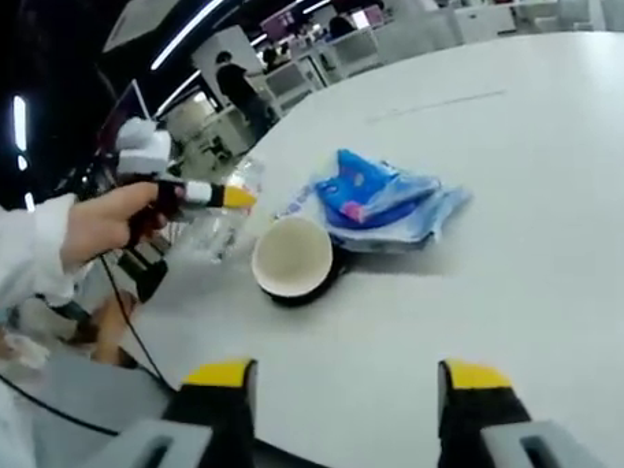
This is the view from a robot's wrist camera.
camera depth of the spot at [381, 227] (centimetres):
28
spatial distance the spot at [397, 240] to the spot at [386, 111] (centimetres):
44
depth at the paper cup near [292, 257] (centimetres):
27
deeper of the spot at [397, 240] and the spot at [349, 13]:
spot at [349, 13]
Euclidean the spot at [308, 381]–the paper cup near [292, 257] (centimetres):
12
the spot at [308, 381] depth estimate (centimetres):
22
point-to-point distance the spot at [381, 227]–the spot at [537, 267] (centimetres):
15
